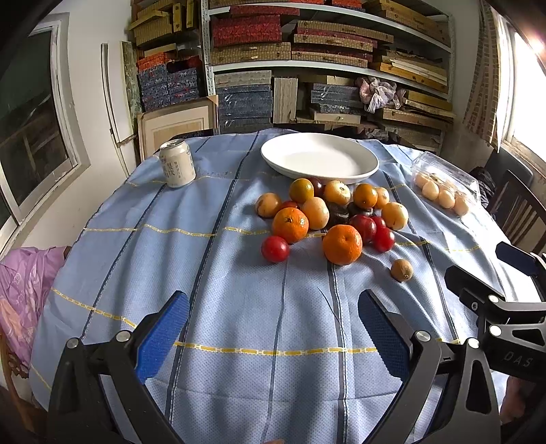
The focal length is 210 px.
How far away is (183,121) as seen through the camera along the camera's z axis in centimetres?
122.2

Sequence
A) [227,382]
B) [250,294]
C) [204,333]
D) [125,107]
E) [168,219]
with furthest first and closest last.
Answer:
[125,107] → [168,219] → [250,294] → [204,333] → [227,382]

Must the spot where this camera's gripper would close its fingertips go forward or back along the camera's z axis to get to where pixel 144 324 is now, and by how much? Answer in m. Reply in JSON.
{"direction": "back", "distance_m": 0.058}

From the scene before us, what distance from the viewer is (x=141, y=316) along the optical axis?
19.3 centimetres

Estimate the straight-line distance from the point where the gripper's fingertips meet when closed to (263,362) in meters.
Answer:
0.092

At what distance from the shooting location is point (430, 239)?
0.267m

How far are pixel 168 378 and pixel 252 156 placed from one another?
0.462m

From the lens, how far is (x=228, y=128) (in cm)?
139.2

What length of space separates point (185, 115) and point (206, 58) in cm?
44.2

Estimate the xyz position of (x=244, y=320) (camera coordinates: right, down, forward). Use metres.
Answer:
(-0.030, 0.089, 0.199)

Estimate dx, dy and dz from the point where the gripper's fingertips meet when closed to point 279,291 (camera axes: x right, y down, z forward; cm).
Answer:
(0.6, 2.9, 9.3)

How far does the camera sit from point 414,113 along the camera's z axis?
43.20 inches

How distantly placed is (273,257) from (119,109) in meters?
1.624

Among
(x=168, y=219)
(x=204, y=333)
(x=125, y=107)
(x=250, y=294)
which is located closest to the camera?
(x=204, y=333)

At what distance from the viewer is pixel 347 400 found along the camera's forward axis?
132 mm

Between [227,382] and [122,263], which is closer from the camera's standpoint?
[227,382]

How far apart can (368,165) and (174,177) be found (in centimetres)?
40.9

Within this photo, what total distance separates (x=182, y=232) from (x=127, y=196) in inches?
8.99

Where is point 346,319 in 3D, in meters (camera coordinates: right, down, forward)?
(0.074, 0.088, 0.193)

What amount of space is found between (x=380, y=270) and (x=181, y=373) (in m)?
0.249

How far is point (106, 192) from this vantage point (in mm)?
1066

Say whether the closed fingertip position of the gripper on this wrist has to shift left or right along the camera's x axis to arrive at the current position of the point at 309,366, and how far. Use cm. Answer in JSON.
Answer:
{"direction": "right", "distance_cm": 3.2}

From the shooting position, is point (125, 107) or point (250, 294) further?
point (125, 107)

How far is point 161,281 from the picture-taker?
230mm

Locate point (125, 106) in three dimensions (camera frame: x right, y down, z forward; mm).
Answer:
(-1095, -930, 1045)

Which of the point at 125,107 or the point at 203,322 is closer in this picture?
the point at 203,322

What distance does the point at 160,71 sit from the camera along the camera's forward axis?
1058mm
